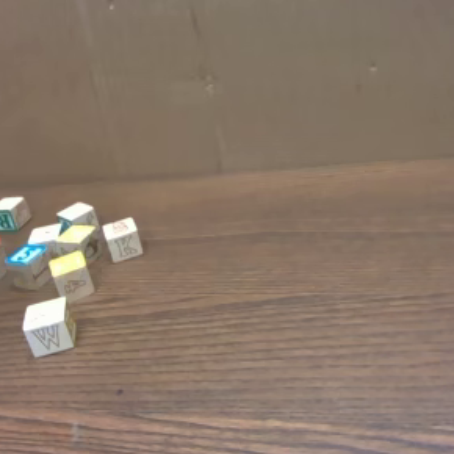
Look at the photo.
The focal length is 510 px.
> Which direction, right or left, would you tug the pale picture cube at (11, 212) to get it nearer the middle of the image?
right
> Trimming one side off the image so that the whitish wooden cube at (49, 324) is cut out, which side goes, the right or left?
left
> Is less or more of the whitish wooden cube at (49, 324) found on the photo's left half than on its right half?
more
